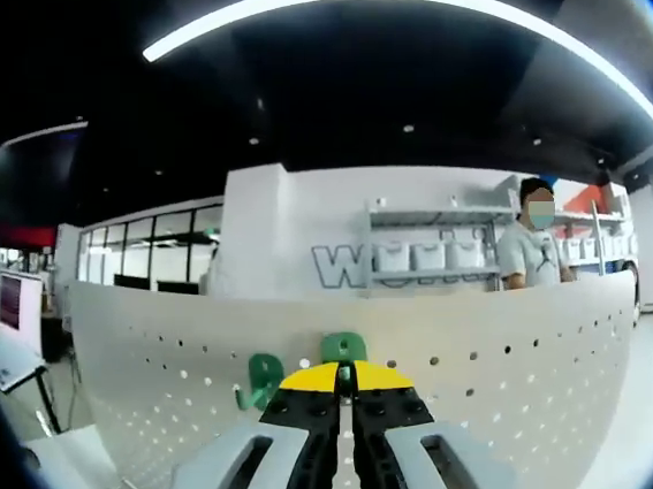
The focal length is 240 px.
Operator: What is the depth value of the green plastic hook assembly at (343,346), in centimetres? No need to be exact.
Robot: 13
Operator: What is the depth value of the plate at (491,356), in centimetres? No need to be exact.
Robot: 12
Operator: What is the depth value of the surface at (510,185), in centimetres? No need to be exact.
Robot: 199
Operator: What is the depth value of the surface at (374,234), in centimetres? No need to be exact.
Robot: 256
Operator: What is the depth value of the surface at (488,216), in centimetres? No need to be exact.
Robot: 217
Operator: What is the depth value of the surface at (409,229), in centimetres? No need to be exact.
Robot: 251
